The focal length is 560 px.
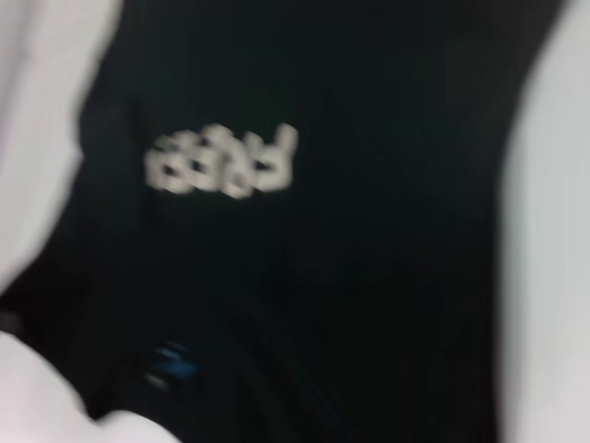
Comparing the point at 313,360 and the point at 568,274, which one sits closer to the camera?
the point at 568,274

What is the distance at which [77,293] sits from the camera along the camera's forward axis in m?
0.550

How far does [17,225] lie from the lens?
0.711 m

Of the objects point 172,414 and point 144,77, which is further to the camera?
point 144,77

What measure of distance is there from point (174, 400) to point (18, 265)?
37.0 centimetres

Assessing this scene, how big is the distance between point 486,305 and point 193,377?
226mm

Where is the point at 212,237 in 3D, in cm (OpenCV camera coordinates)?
(-6.9, 1.1, 43.4)

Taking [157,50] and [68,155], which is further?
[68,155]

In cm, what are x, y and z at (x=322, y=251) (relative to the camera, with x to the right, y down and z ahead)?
(1.4, 1.8, 35.2)

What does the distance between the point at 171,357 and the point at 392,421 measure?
0.655 ft

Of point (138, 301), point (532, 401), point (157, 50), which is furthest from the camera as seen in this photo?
point (157, 50)

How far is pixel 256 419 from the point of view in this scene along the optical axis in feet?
1.161

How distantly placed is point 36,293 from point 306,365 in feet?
1.335

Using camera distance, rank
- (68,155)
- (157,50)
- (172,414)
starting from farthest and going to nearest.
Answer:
(68,155), (157,50), (172,414)

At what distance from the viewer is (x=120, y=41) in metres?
0.642

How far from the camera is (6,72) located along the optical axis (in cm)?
86.5

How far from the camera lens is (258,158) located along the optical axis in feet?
1.374

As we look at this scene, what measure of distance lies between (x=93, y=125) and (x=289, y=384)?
0.404 m

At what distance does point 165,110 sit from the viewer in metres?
0.533

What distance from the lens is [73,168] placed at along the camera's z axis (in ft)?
2.095

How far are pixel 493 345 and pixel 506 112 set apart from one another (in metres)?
0.119

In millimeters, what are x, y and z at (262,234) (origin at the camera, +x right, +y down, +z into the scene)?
(-27, 9, 395)

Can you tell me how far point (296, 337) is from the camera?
349mm
